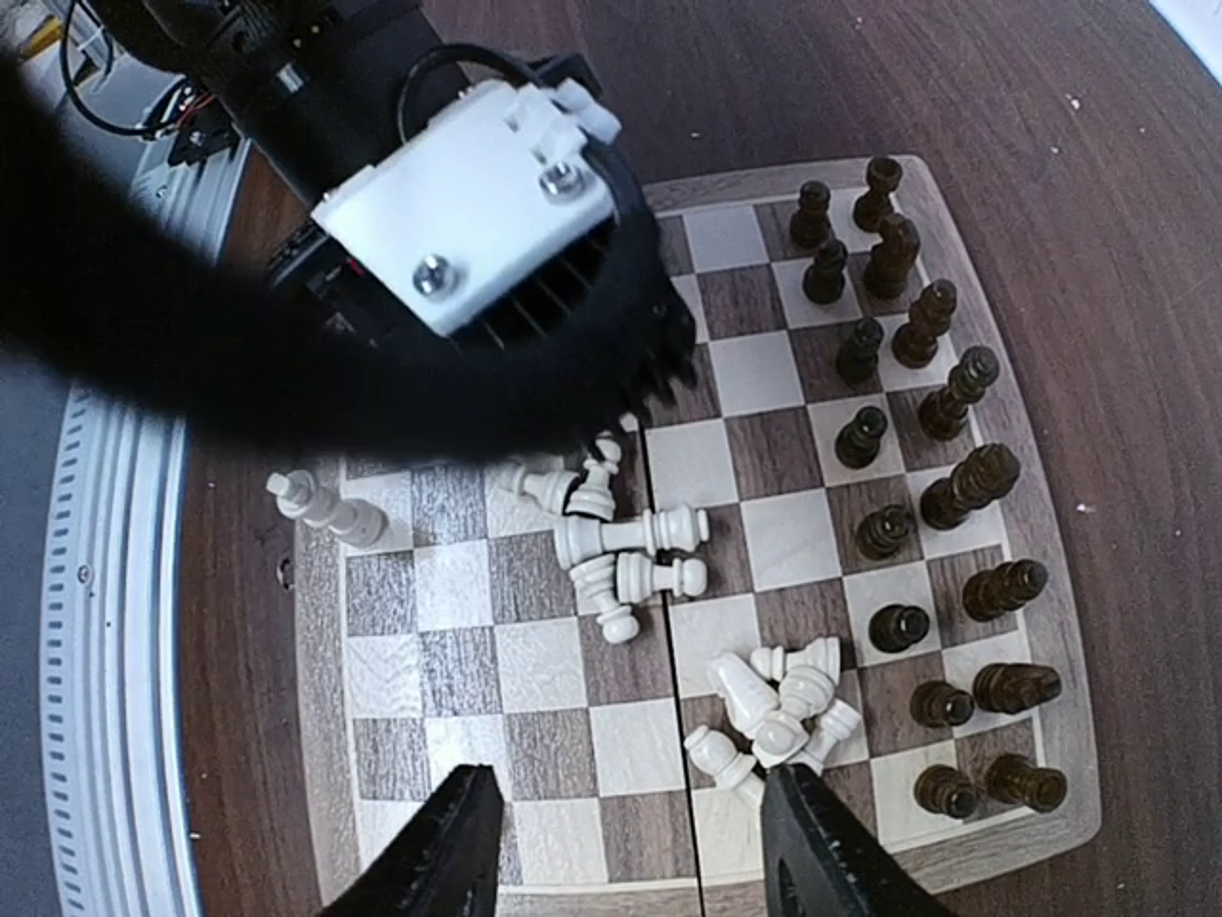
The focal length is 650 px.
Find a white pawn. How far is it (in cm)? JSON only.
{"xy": [642, 577], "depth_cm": 20.4}
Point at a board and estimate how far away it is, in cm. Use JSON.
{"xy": [451, 650], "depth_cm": 21.2}
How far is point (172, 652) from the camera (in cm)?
25.4
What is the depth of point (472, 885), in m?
0.073
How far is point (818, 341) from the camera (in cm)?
22.8
